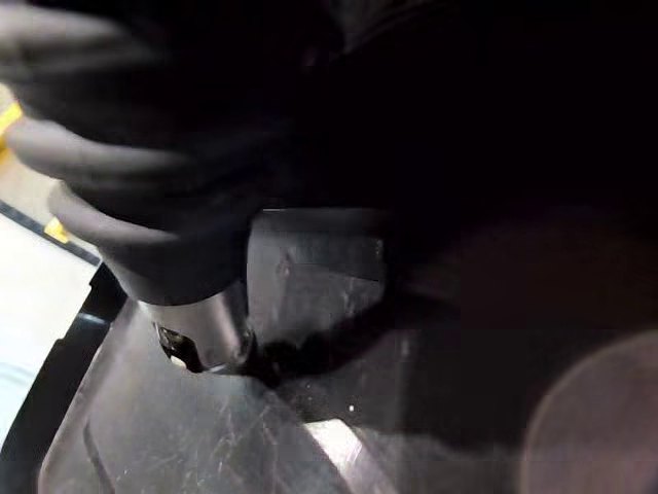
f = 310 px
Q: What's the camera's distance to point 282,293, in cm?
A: 10.9
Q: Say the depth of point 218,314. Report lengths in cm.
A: 6.6
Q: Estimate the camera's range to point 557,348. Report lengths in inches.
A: 2.4
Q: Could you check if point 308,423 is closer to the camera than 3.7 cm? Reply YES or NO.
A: NO.
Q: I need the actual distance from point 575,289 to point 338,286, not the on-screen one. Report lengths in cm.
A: 5.7
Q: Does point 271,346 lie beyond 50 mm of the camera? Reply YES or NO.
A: YES.
